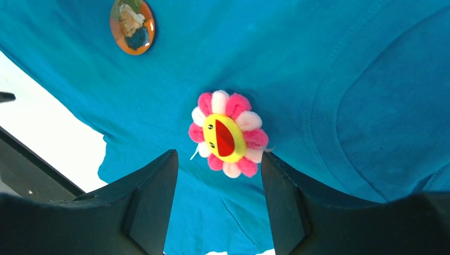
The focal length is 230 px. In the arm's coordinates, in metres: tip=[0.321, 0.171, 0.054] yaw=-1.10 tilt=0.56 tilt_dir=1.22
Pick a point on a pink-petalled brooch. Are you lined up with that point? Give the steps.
Pink-petalled brooch: pixel (227, 133)
Going straight down, the gripper lands at: (230, 140)
Offset right in the picture: about -0.003 m
Offset up in the picture: about 0.005 m
Picture right, in the arm's axes = (cos(yaw), sin(yaw)) = (cos(-1.10), sin(-1.10)) = (0.454, -0.891)
Picture up, in the arm's axes = (-sin(yaw), cos(yaw)) = (0.891, 0.454)
Move = offset right * picture right + offset up * picture up = -0.003 * (0.454, -0.891) + 0.005 * (0.891, 0.454) = (0.003, 0.005) m
Target = tip + move = (0.321, 0.171) + (0.003, 0.005) = (0.324, 0.176) m
Distance to move = sqrt(0.003^2 + 0.005^2) = 0.006 m
Lined up (within 0.02 m)? 0.006 < 0.02, so yes
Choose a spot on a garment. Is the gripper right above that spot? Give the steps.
Garment: pixel (336, 65)
Going straight down, the gripper lands at: (230, 140)
Offset right in the picture: about 0.059 m
Offset up in the picture: about 0.056 m
Picture right, in the arm's axes = (cos(yaw), sin(yaw)) = (cos(-1.10), sin(-1.10)) = (0.454, -0.891)
Picture up, in the arm's axes = (-sin(yaw), cos(yaw)) = (0.891, 0.454)
Move = offset right * picture right + offset up * picture up = 0.059 * (0.454, -0.891) + 0.056 * (0.891, 0.454) = (0.077, -0.027) m
Target = tip + move = (0.321, 0.171) + (0.077, -0.027) = (0.398, 0.144) m
Distance to move = sqrt(0.077^2 + (-0.027)^2) = 0.082 m
Lined up (within 0.02 m)? 0.082 >= 0.02, so no
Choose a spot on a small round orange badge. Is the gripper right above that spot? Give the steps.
Small round orange badge: pixel (131, 21)
Going straight down, the gripper lands at: (230, 140)
Offset right in the picture: about -0.088 m
Offset up in the picture: about 0.077 m
Picture right, in the arm's axes = (cos(yaw), sin(yaw)) = (cos(-1.10), sin(-1.10)) = (0.454, -0.891)
Picture up, in the arm's axes = (-sin(yaw), cos(yaw)) = (0.891, 0.454)
Move = offset right * picture right + offset up * picture up = -0.088 * (0.454, -0.891) + 0.077 * (0.891, 0.454) = (0.029, 0.113) m
Target = tip + move = (0.321, 0.171) + (0.029, 0.113) = (0.350, 0.284) m
Distance to move = sqrt(0.029^2 + 0.113^2) = 0.117 m
Lined up (within 0.02 m)? 0.117 >= 0.02, so no
